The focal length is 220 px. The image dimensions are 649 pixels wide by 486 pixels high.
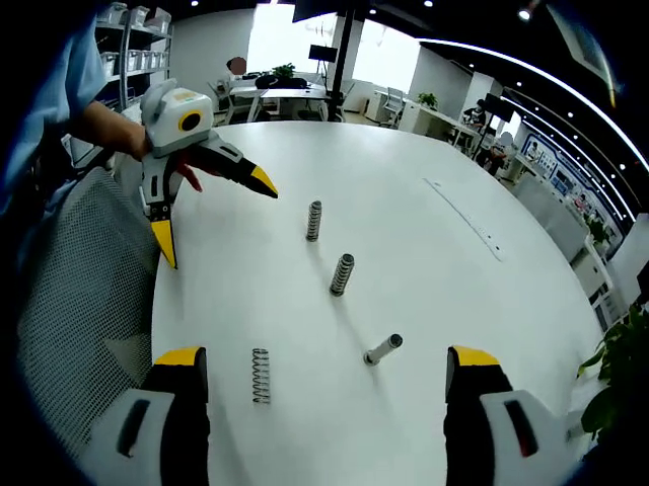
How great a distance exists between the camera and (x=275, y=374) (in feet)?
0.547

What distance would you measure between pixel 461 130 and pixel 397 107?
1.293 metres

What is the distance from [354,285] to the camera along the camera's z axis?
248 millimetres

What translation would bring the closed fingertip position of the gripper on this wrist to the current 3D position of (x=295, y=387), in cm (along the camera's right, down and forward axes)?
(-3.3, 6.1, 3.6)

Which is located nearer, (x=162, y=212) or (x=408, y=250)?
(x=162, y=212)

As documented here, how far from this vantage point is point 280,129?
0.600 meters

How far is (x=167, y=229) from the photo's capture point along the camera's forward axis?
16.0 cm

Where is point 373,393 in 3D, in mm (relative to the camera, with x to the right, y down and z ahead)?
(43, 135, 166)

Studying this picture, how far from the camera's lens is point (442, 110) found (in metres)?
3.892

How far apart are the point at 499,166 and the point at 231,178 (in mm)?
4514

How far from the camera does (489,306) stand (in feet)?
0.829

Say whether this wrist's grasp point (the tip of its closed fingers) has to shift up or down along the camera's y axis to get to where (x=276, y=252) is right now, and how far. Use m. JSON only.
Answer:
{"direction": "up", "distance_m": 0.059}

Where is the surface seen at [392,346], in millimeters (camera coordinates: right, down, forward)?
(50, 74, 148)

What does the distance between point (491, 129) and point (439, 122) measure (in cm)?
98.8

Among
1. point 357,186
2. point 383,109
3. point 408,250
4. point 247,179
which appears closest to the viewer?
point 247,179

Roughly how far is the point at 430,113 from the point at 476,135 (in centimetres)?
90.6

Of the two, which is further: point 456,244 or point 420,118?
point 420,118

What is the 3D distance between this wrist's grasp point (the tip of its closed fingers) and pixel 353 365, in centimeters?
7.9

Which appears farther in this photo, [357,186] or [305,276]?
[357,186]

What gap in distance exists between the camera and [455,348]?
88 mm

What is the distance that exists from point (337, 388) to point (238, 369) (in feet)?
0.301

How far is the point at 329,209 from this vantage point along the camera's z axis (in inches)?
13.34

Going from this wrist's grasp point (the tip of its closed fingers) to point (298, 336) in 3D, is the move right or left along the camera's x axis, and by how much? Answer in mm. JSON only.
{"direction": "left", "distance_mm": 33}

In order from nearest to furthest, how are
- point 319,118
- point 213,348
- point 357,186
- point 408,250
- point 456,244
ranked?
point 213,348, point 408,250, point 456,244, point 357,186, point 319,118

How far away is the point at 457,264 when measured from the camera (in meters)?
0.302

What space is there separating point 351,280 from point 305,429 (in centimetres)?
17.2

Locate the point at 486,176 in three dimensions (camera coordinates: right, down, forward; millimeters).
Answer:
(700, -328, 715)
